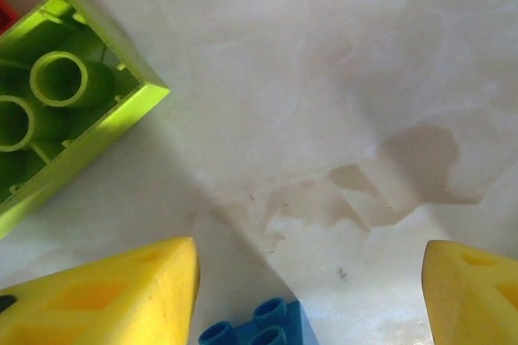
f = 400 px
Q1. In image space from the wrist cam, does the gripper go up or down toward the blue lego?
A1. down

Q2. Distance of the blue lego from the lens? Report lengths in m. Round it.
A2. 0.10

